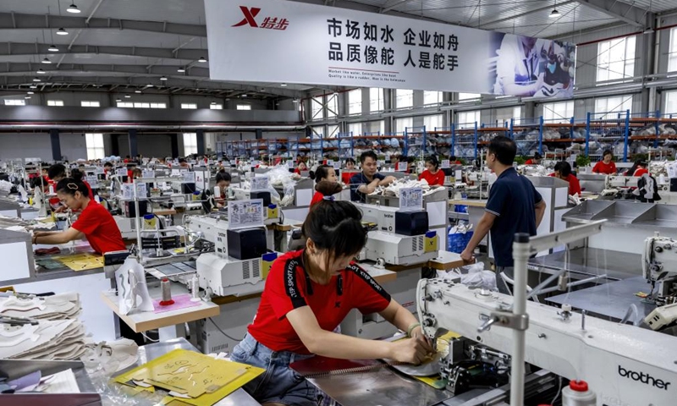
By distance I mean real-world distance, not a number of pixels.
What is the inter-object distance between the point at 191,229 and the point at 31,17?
936 centimetres

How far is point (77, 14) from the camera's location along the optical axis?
10.4 m

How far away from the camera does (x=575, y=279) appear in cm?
301

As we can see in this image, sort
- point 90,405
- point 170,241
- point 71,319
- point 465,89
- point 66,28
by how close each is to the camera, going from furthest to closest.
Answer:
point 66,28
point 465,89
point 170,241
point 71,319
point 90,405

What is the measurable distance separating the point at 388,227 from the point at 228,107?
24.0 m

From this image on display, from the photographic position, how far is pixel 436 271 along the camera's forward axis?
3785 millimetres

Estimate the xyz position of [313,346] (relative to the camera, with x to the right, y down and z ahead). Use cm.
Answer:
(-9, 49, 166)

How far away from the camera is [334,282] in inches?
74.8

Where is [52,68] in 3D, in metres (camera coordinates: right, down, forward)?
(-9.54, -4.47, 16.03)

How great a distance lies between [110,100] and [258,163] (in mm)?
13909

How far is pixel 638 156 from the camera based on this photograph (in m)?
9.80

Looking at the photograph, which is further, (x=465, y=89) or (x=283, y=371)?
(x=465, y=89)

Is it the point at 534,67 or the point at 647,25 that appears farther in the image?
the point at 647,25

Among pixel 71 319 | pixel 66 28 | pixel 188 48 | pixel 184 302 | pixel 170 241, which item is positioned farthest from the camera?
pixel 188 48

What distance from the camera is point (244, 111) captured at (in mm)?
23312

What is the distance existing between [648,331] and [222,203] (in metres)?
4.80

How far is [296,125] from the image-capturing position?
24578 millimetres

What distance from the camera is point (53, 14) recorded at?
10.4 metres

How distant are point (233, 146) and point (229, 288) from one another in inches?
812

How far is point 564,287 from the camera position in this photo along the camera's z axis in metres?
1.12

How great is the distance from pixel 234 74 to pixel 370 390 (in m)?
3.29

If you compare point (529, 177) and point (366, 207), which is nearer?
point (366, 207)

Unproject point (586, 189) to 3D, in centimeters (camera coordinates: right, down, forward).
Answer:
(440, -23, 852)
